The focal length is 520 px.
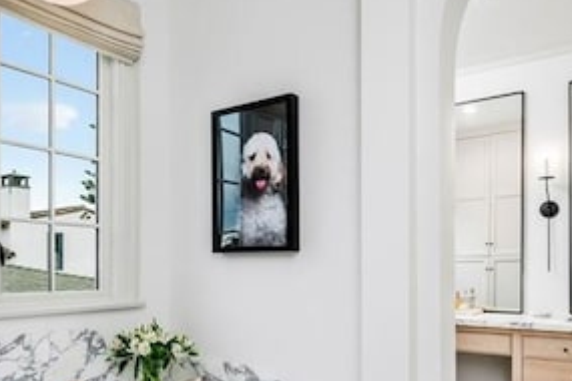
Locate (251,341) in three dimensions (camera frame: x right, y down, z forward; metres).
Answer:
(-0.15, 0.65, 2.11)

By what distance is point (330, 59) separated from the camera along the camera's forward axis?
6.74ft

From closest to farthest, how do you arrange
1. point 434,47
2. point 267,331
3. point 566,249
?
1. point 434,47
2. point 267,331
3. point 566,249

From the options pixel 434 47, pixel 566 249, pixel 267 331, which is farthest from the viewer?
pixel 566 249

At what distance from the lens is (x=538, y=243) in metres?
3.19

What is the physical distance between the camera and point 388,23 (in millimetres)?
1776

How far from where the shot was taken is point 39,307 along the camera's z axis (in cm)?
192

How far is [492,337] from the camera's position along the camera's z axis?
285 centimetres

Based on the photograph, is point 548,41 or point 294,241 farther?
point 548,41

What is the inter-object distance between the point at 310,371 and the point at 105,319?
92cm

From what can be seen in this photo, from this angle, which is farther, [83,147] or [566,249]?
[566,249]

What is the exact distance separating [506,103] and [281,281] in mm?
2168

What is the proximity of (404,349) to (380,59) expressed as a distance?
950mm

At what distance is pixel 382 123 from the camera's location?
68.6 inches

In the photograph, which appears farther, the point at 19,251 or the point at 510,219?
the point at 510,219

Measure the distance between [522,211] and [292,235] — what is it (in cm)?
192

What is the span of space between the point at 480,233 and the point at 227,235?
1.92 meters

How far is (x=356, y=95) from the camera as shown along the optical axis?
1.97 m

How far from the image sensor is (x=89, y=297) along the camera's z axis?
86.0 inches

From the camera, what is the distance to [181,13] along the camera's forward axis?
257 cm

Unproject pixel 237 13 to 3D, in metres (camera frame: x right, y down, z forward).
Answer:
(-0.21, -0.76, 2.36)

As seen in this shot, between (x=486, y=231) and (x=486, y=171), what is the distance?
0.39 meters

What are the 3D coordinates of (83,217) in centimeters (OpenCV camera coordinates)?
(-89, 13, 225)
